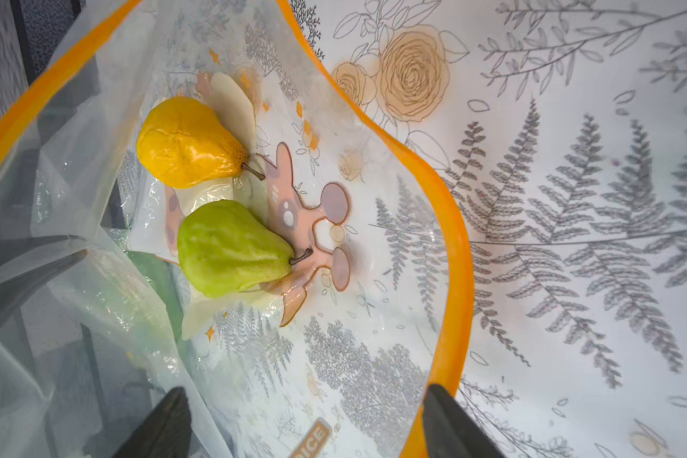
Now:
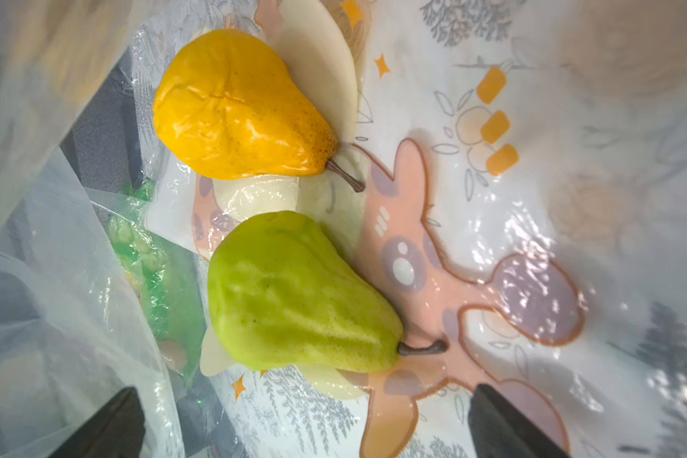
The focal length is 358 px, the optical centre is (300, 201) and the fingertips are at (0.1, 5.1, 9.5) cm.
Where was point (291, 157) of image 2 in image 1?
[220, 164]
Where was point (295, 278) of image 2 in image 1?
[228, 230]
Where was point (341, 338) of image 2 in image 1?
[257, 260]
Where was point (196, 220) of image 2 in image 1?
[168, 229]
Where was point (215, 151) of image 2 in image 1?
[175, 165]
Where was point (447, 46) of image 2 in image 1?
[292, 100]
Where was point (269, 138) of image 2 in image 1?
[206, 155]
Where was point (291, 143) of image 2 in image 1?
[219, 156]
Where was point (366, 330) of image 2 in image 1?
[270, 252]
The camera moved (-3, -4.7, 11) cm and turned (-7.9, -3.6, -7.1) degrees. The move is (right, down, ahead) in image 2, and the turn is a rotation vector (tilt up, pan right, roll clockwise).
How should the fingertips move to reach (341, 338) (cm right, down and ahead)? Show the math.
Same point in image 1: (257, 260)
Lens distortion: small
With the camera's turn undone = (257, 260) rotated by (7.9, 3.6, 7.1) degrees = (276, 206)
Shift in y = 206 - 338 = -132 px
Pixels from centre = 206 - 201 = 5 px
Depth = (focal length * move down - pixels from centre * move ahead) / shift = (358 * (-4.7) - 5 * 11) / (-132) = (-1682.6 - 55) / (-132) = -1737.6 / (-132) = 13.2 cm
Right of the camera ≈ 1.5 cm
Down from the camera ≈ 4.7 cm
Offset = (right, down, depth) - fingertips = (1.5, 4.7, 13.2) - (0.1, 5.1, 9.5) = (1.4, -0.4, 3.7) cm
If I closed now, would that point be between the fingertips? no
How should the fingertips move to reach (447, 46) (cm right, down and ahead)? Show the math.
Same point in image 1: (292, 100)
Lens distortion: small
With the camera's turn undone = (292, 100) rotated by (7.9, 3.6, 7.1) degrees = (331, 45)
Shift in x = 331 - 447 = -116 px
Pixels from centre = 331 - 300 = 31 px
Depth = (focal length * move right - pixels from centre * move ahead) / shift = (358 * (-3) - 31 * 11) / (-116) = (-1074 - 341) / (-116) = -1415 / (-116) = 12.2 cm
Right of the camera ≈ 5.0 cm
Down from the camera ≈ -4.9 cm
Offset = (right, down, depth) - fingertips = (5.0, -4.9, 12.2) - (0.1, 5.1, 9.5) = (4.9, -10.0, 2.7) cm
If I closed now, would that point be between the fingertips? no
